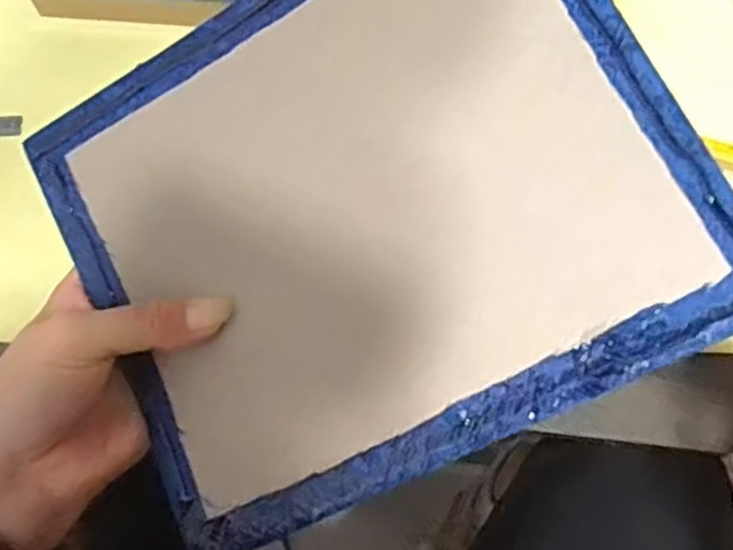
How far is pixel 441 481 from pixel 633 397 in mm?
704

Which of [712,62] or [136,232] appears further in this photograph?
[712,62]

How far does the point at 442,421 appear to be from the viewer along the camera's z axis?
11.37 inches

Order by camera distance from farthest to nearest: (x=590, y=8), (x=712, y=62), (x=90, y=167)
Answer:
(x=712, y=62)
(x=90, y=167)
(x=590, y=8)

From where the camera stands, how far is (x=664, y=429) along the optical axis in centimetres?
47.6

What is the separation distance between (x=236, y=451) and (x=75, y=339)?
0.080 meters

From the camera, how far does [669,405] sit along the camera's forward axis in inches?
18.81

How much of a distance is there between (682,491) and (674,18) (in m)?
0.338

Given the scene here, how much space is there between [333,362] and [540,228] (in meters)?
0.099

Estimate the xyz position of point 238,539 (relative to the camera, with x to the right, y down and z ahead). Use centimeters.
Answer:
(-5.2, 10.4, 32.0)

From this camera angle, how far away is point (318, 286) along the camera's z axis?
313 millimetres

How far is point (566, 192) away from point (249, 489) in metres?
0.174

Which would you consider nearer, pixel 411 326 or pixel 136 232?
pixel 411 326

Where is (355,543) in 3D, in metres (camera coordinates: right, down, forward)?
(-0.016, 0.370, 1.125)

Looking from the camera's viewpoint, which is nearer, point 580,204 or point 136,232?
point 580,204

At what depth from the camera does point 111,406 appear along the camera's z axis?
327 mm

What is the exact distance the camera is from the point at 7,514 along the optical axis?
0.310 m

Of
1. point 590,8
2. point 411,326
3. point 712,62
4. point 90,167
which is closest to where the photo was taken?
point 590,8

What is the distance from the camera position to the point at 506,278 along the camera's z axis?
285 mm

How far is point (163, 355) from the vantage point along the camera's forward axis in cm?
32.8

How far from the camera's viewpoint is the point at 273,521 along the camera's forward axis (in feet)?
1.042

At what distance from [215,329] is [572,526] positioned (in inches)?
13.43

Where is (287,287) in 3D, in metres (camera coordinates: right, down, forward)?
(-0.033, 0.004, 0.317)
